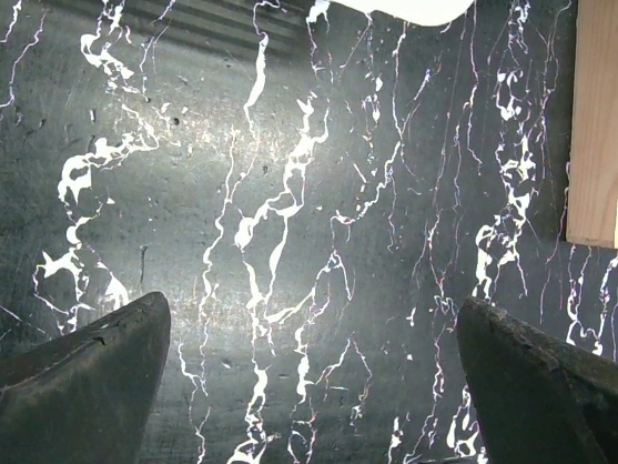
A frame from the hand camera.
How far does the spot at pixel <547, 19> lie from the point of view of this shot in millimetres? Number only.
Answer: 421
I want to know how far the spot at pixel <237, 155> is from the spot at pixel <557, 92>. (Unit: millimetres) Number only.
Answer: 311
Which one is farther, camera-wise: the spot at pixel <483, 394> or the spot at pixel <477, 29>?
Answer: spot at pixel <477, 29>
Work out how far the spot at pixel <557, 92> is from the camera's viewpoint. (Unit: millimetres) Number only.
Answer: 437
